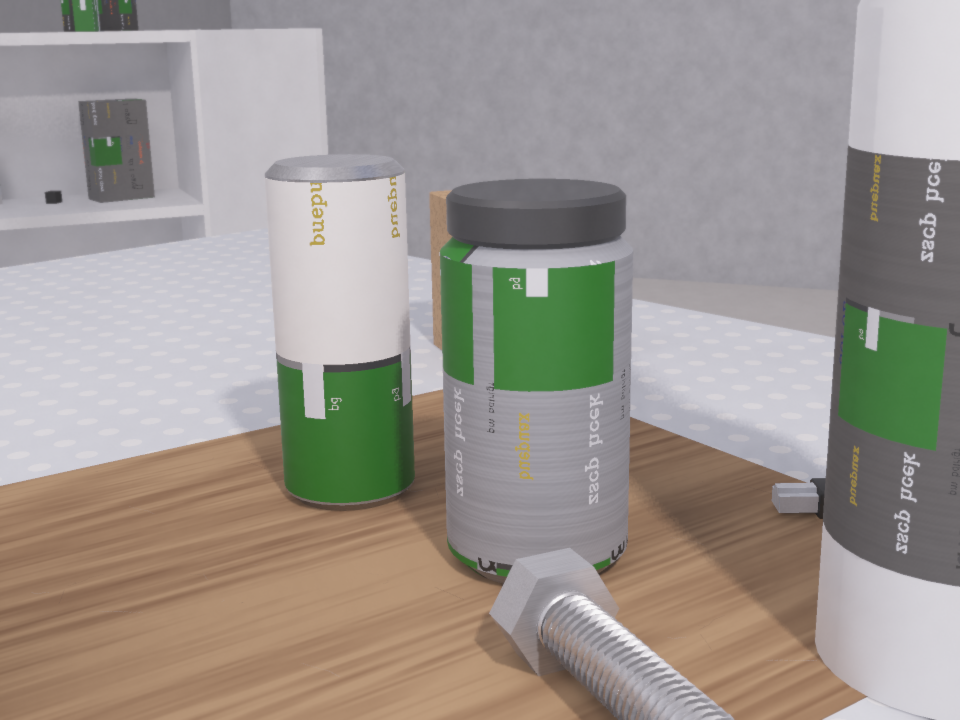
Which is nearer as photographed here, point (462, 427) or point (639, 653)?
point (639, 653)

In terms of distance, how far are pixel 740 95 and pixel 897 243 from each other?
3.692 m

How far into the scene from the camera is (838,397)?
333 millimetres

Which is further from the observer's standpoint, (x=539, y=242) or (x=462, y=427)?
(x=462, y=427)

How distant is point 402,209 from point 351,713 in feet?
0.647

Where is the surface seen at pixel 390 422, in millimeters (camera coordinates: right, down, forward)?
(-35, 24, 463)

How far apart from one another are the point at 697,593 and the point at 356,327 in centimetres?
15.6

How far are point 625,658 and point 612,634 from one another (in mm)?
13

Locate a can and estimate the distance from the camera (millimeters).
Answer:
(342, 328), 444 millimeters

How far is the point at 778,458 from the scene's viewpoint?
51.8 cm

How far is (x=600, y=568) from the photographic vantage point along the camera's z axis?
402 millimetres

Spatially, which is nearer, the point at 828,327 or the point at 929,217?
the point at 929,217

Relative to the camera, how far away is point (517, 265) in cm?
36.8

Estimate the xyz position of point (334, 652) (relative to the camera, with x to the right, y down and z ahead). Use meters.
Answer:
(-0.044, 0.089, 0.363)

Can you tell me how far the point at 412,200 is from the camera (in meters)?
4.349

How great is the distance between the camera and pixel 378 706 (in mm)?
334

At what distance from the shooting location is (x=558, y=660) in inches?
13.22

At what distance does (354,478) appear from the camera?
46.1cm
